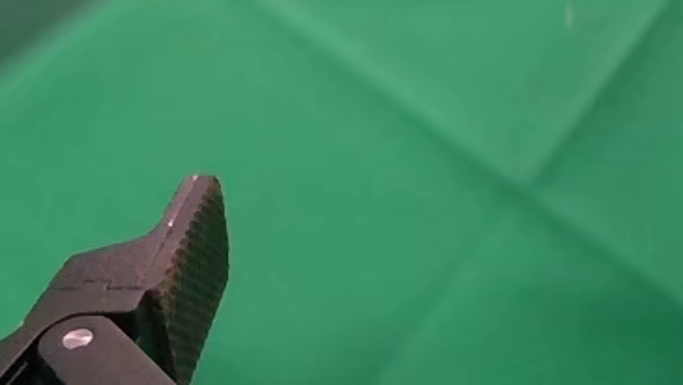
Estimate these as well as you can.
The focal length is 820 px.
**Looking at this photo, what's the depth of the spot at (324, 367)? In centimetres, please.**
50.9 cm

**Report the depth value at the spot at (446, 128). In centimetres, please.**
58.1 cm

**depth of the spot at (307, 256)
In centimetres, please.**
53.2 cm

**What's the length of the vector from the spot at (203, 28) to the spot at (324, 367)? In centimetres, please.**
24.9 cm

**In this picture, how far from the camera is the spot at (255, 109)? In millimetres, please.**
564 mm

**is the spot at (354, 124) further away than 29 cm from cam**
yes

